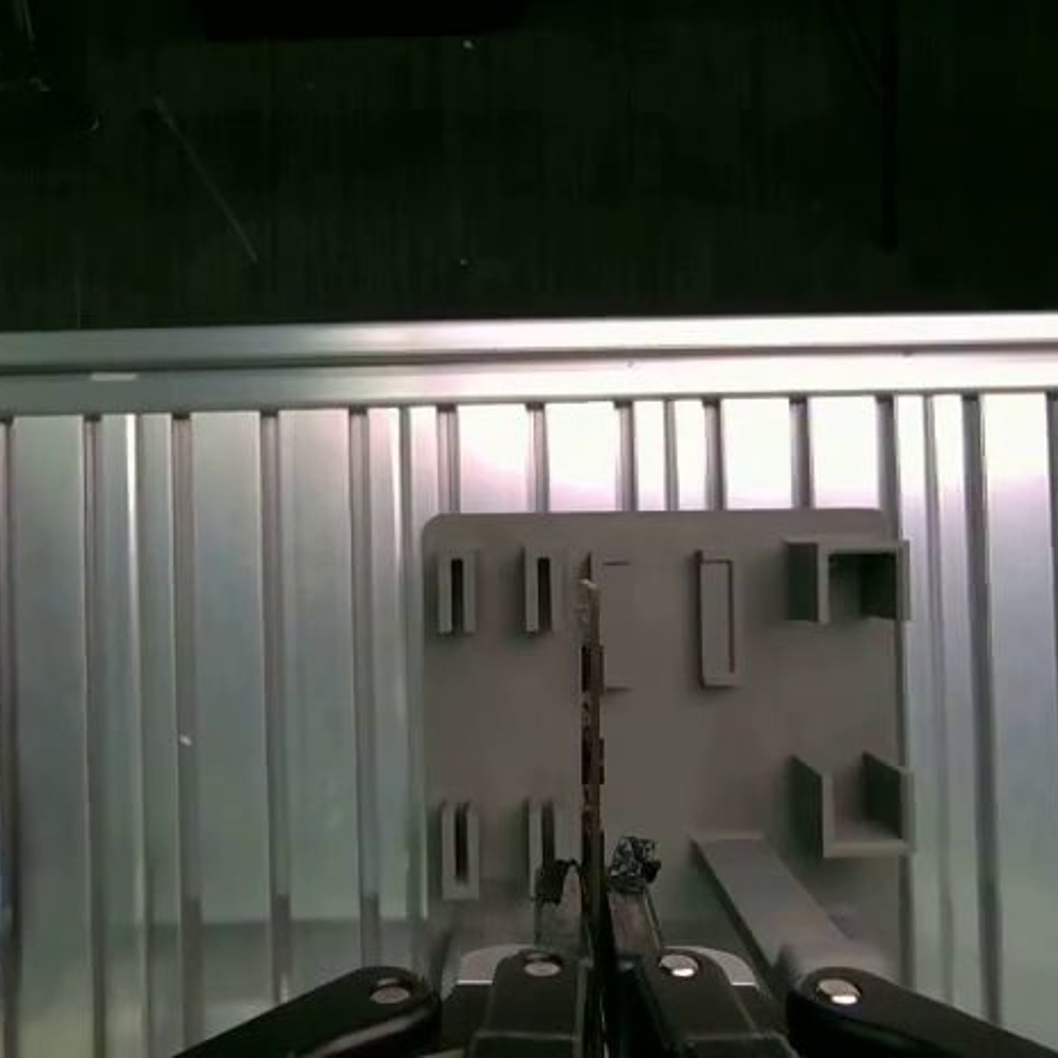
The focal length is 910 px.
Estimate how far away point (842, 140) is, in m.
1.241
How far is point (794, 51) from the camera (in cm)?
124.3
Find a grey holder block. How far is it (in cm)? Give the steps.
Location: (849, 817)
Edges: (794, 806), (910, 806)
Apparent size = 910 - 794 = 116 px
Physical size ≈ 4.7 cm
Depth = focal length · physical size / apparent size = 910 · 4.7 / 116 = 36.9 cm
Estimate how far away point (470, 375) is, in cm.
40.5
